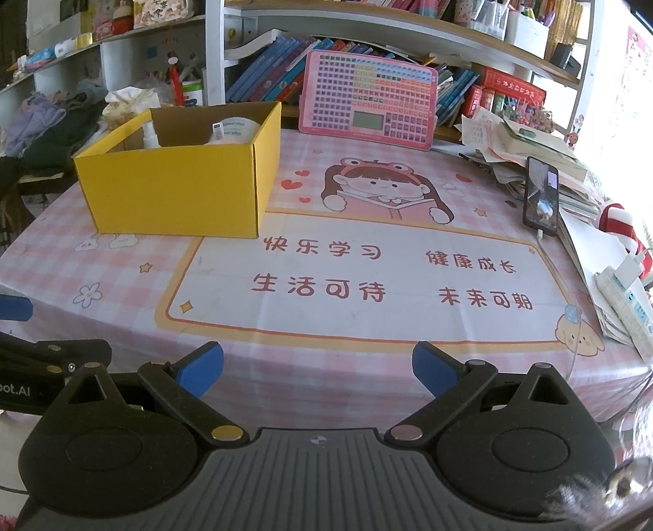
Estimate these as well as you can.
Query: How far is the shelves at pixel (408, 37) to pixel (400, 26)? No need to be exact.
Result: Estimated: 5in.
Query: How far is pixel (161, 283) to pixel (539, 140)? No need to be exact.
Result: Estimated: 29in.
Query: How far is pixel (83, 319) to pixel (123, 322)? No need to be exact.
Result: Estimated: 2in.
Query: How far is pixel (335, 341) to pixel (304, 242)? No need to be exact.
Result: Estimated: 5in.
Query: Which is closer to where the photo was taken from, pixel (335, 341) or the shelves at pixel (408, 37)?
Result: That would be pixel (335, 341).
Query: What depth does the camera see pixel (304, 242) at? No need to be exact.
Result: Its depth is about 14in.
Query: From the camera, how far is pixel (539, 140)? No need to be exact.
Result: About 19in.
